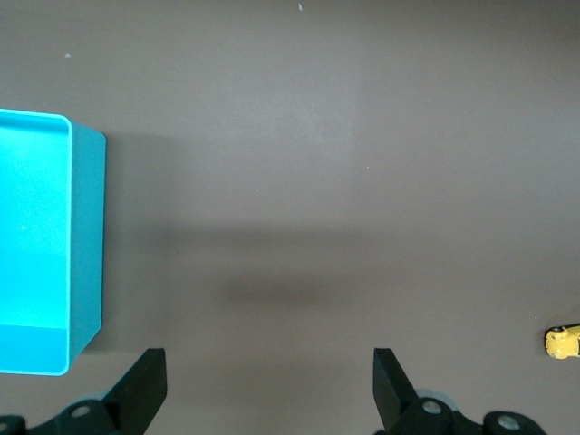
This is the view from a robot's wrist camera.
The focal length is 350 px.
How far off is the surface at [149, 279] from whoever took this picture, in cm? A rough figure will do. 52 centimetres
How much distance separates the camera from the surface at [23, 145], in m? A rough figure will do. 0.47 metres
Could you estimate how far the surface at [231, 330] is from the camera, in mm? 535 millimetres
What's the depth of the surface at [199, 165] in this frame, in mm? 491 millimetres
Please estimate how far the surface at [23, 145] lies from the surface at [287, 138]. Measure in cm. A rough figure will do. 36 centimetres
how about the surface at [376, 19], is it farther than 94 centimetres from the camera nope
